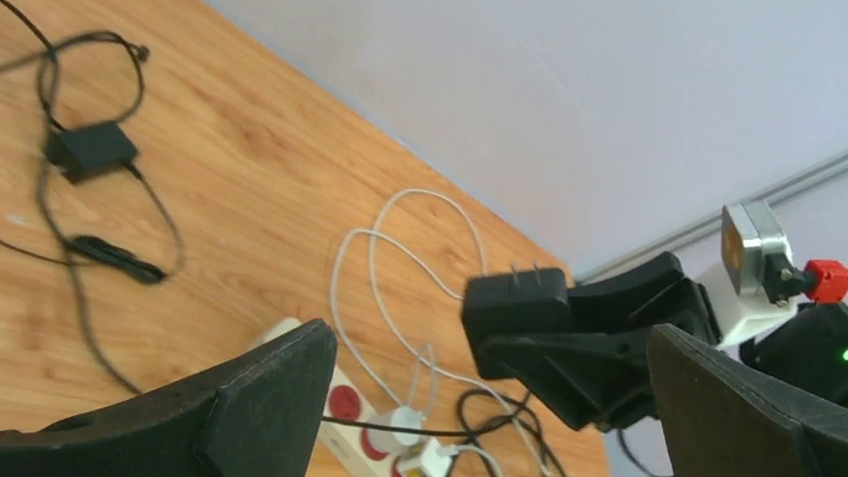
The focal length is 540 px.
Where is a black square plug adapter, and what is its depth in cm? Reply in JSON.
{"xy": [90, 150], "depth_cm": 40.0}
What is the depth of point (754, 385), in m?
0.098
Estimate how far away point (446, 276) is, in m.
0.746
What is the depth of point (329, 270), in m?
0.577
